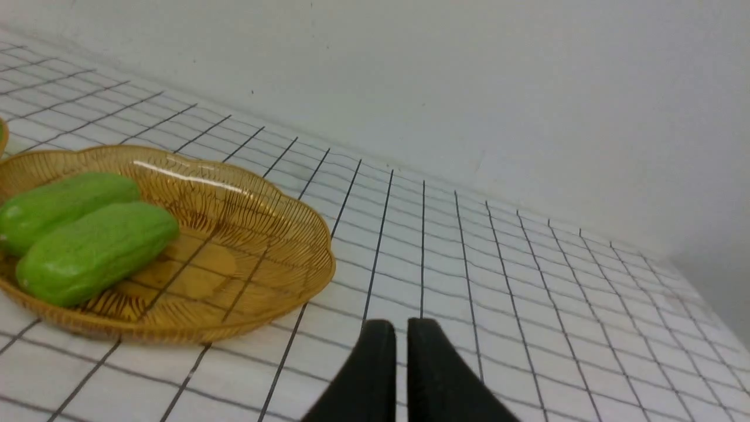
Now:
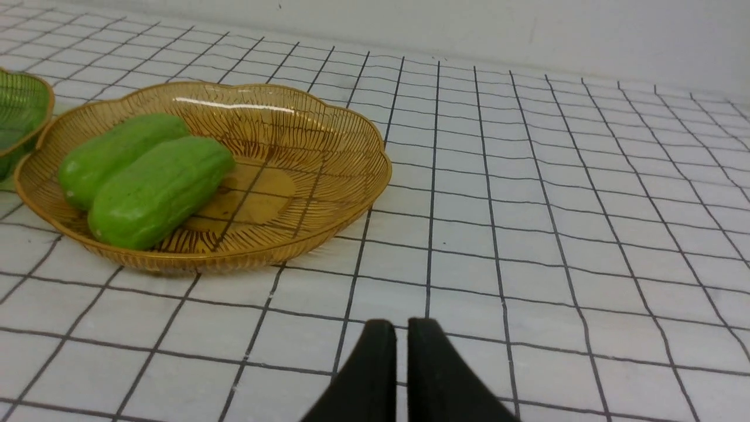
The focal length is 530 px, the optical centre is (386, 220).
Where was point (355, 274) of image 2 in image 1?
[281, 365]
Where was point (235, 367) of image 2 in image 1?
out of view
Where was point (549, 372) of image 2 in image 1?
out of view
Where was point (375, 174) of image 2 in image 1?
[318, 268]
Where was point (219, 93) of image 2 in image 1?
[178, 163]
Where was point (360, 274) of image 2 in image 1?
[285, 366]
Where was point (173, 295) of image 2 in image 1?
[89, 358]
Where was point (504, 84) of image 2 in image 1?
[448, 202]
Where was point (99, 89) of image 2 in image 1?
[54, 134]
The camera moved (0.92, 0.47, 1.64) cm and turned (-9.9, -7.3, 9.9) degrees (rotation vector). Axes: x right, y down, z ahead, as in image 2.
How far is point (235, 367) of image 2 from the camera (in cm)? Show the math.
Same point in image 1: out of view, so can't triangulate
Depth ~ 28.5 cm
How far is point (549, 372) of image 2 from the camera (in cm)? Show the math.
Same point in image 1: out of view, so can't triangulate
Depth ~ 30.4 cm
